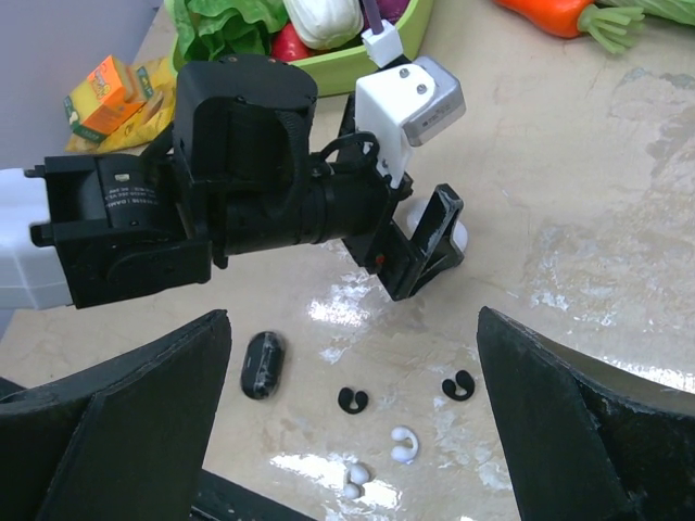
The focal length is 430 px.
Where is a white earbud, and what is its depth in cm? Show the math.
Position in the image: (404, 455)
Opposite edges: (405, 427), (405, 462)
Size in the image = 462 - 427 = 35 px
Actual size ~ 2.8 cm
Distance from the camera = focal length * actual size / size in the image = 430 * 2.8 / 35 = 34.4 cm
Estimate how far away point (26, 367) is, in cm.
59.1
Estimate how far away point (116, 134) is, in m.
0.673
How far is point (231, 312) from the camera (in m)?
0.481
